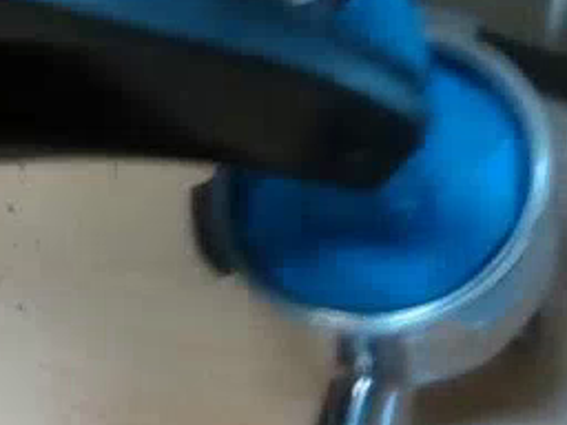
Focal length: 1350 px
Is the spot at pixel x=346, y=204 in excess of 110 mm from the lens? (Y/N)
Y

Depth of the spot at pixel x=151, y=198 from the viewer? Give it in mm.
322 mm.

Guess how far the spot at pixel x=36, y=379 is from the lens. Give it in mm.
That's 302 mm.

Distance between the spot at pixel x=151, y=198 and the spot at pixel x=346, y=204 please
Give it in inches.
4.6 in

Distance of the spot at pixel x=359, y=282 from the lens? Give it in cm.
It's about 21.8 cm away.

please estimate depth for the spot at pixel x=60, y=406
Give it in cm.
The depth is 29.6 cm.

